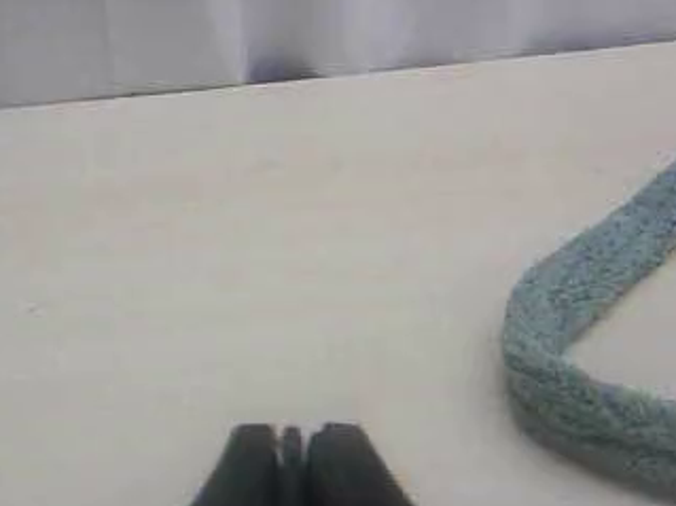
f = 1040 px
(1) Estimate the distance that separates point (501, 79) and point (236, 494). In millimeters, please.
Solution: 604 mm
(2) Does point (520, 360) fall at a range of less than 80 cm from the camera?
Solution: yes
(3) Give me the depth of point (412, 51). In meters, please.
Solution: 0.692 m
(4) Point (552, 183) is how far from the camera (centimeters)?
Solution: 55.2 cm
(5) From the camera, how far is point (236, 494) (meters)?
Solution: 0.095 m
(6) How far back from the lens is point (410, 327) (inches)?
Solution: 17.6 in
